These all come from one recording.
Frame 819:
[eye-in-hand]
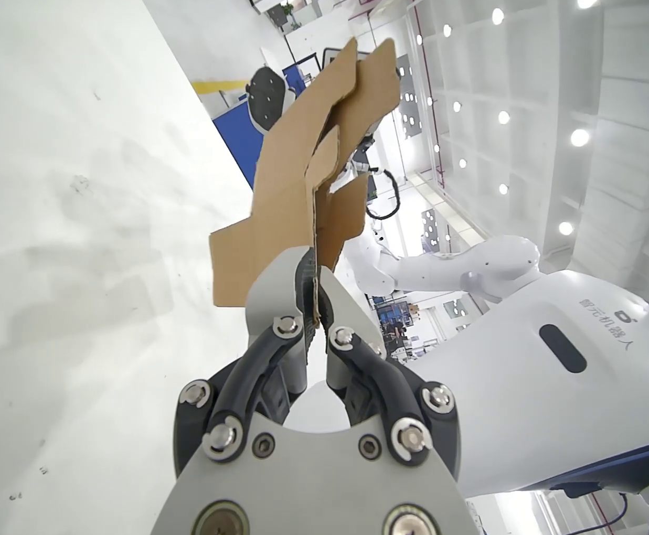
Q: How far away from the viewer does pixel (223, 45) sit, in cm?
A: Maybe 299 centimetres.
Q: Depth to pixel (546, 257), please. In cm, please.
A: Roughly 493 centimetres from the viewpoint.
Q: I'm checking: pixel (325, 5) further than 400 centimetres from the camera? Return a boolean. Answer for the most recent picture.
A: True
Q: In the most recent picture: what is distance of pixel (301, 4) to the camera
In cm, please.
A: 549 centimetres.
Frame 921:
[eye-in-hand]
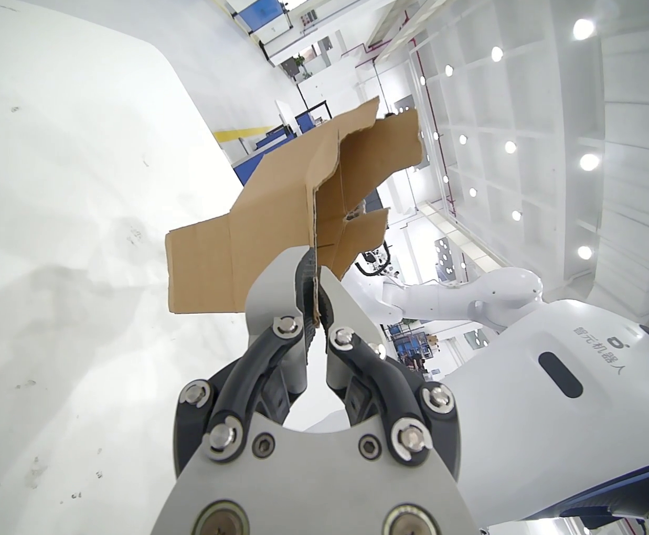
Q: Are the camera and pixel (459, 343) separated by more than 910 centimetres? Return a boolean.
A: False
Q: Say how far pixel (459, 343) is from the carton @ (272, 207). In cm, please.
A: About 615 centimetres apart.
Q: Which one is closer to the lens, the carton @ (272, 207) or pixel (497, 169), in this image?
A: The carton @ (272, 207), by the look of it.
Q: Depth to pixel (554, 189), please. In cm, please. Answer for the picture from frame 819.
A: Close to 430 centimetres.
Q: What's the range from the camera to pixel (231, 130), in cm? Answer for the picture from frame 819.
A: The depth is 105 centimetres.
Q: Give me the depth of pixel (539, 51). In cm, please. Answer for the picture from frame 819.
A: Close to 355 centimetres.
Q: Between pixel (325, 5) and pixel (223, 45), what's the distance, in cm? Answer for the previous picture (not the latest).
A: The distance is about 444 centimetres.
